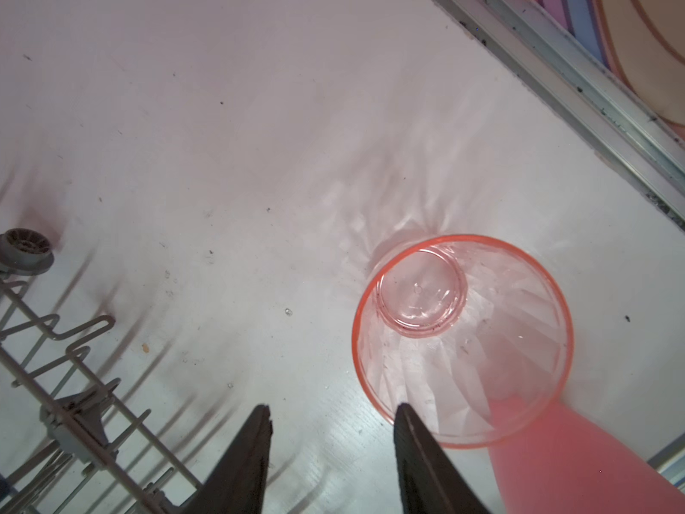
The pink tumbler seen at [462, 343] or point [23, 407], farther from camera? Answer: Point [23, 407]
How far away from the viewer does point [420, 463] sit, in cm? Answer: ~7.0 cm
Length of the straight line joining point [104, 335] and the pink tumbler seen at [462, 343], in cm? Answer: ~28.4 cm
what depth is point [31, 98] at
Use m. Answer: ~0.208 m
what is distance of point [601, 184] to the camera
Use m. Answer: ~0.189 m
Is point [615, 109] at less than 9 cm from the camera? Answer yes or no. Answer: No
